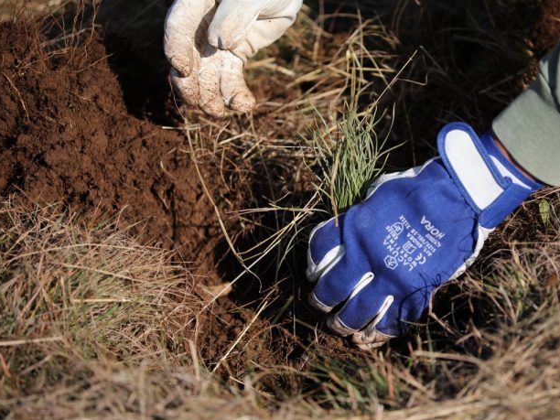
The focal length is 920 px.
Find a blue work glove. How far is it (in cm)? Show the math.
Position in the image: (412, 236)
Edges: (328, 318), (500, 154)
Apparent size = √((500 − 328)² + (318 − 154)²) = 238 px
Actual size ≈ 19.2 cm
Distance from the camera = focal length × actual size / apparent size = 920 × 19.2 / 238 = 74.2 cm
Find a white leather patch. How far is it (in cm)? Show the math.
Position in the image: (471, 168)
Edges: (450, 131), (490, 203)
Apparent size = √((490 − 450)² + (203 − 131)²) = 82 px
Actual size ≈ 6.7 cm
Distance from the camera = focal length × actual size / apparent size = 920 × 6.7 / 82 = 75.2 cm
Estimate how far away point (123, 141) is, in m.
0.831
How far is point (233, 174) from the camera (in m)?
0.909
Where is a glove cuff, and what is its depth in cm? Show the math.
Position in the image: (482, 174)
Edges: (445, 126), (512, 210)
Apparent size = √((512 − 445)² + (210 − 126)²) = 107 px
Actual size ≈ 8.7 cm
Distance from the camera = focal length × actual size / apparent size = 920 × 8.7 / 107 = 74.8 cm
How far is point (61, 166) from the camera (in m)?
0.786
